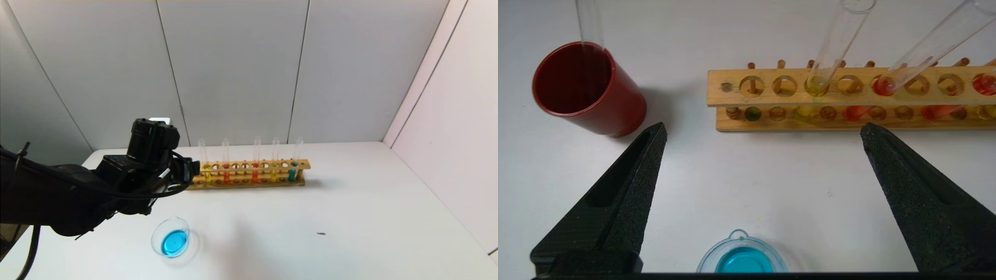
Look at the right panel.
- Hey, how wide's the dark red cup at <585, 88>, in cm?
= 7.8
